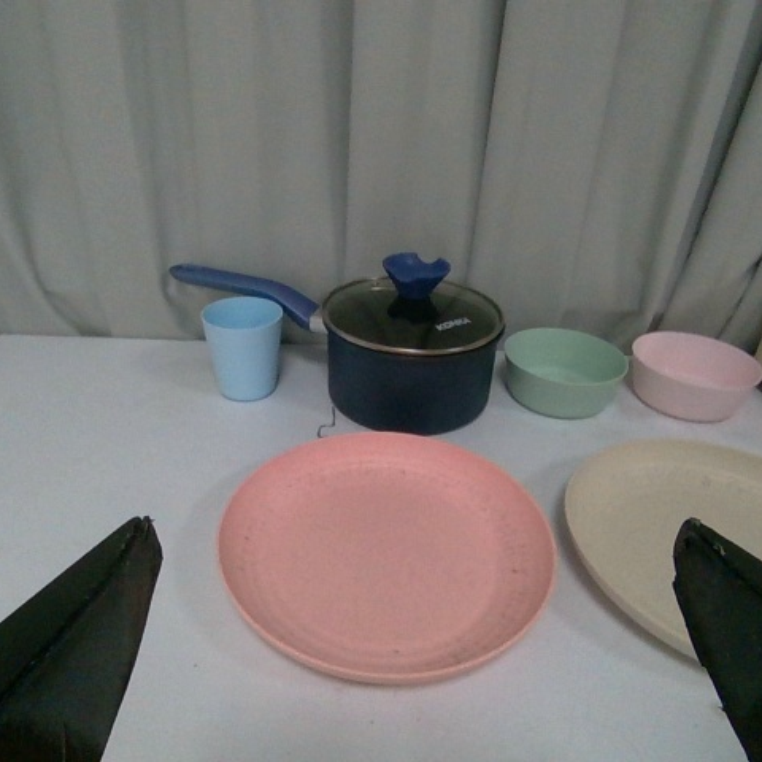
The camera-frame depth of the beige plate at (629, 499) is 50 centimeters.
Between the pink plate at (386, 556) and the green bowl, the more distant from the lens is the green bowl.
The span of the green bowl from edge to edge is 11 centimeters.
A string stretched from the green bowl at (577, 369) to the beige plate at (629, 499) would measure 20 centimeters.
